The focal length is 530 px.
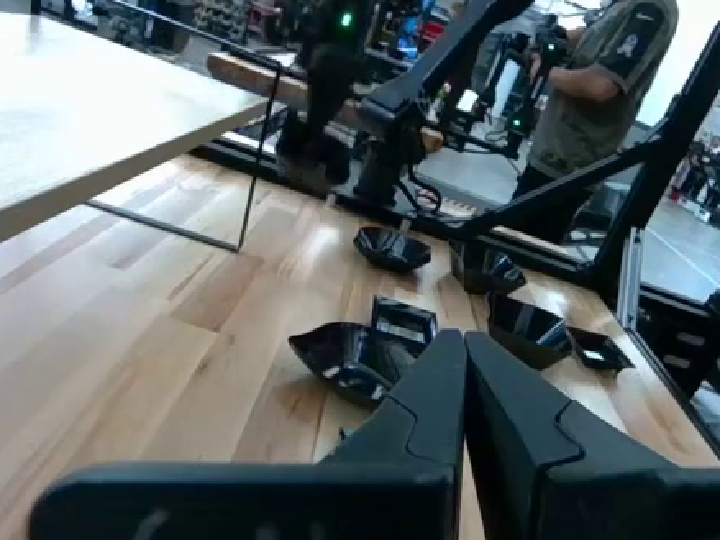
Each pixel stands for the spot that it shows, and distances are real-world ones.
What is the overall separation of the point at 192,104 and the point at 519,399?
369 millimetres

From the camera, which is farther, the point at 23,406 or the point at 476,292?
the point at 476,292

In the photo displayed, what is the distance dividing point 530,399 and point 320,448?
0.938 feet

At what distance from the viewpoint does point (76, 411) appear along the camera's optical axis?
315 millimetres

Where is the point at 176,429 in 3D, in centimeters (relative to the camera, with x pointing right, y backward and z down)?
(-10.6, -32.3, 9.3)

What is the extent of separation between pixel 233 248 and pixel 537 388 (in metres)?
0.499

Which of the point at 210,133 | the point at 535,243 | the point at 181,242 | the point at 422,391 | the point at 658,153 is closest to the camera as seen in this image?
the point at 422,391

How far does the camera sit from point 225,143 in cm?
80.7

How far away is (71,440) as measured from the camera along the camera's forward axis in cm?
29.6

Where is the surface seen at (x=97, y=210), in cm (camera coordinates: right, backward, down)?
(-24.8, -53.7, -5.6)

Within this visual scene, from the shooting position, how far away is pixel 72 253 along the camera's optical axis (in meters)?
0.456

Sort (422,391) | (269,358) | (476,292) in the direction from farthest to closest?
(476,292)
(269,358)
(422,391)

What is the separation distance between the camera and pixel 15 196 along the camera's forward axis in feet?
0.696

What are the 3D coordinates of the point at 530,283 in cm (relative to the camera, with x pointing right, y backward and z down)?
(25.2, -76.1, 1.9)

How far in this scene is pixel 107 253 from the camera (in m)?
0.472

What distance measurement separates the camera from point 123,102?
0.339m

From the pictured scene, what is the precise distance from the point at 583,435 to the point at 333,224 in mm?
653

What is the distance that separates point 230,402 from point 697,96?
0.705 m

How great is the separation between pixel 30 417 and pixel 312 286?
26.9cm

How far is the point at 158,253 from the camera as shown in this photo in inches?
19.60

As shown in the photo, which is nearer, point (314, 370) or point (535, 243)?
point (314, 370)

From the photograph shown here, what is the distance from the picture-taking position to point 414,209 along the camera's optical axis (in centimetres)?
80.5
